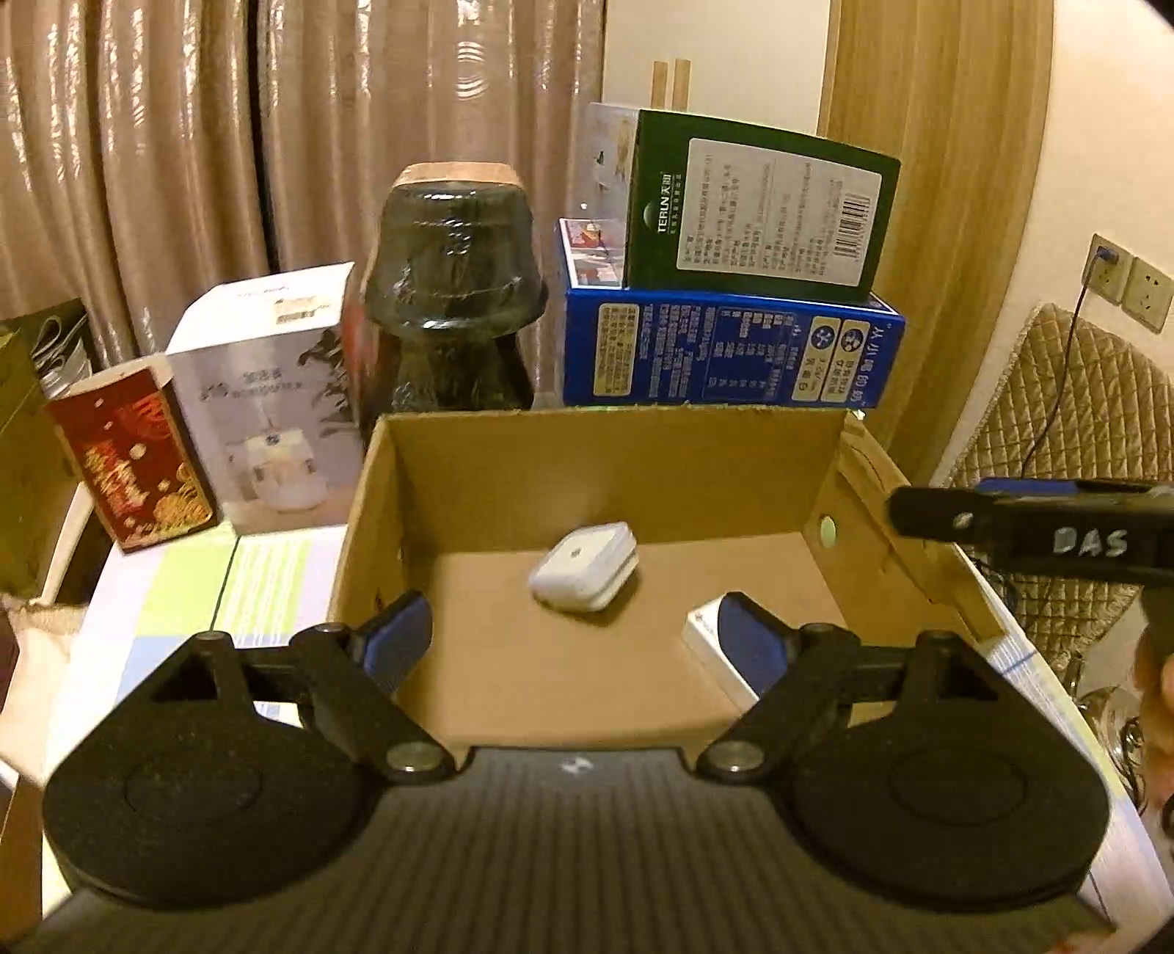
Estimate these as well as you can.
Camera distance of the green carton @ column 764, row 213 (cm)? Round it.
Around 33 centimetres.
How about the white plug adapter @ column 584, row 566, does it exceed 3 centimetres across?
Yes.
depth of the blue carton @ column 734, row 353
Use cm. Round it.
Around 39 centimetres.
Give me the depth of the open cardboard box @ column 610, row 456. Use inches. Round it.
Around 14 inches.
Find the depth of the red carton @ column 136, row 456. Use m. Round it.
Around 0.32 metres.
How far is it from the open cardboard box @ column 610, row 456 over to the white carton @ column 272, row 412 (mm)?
Around 241 millimetres.
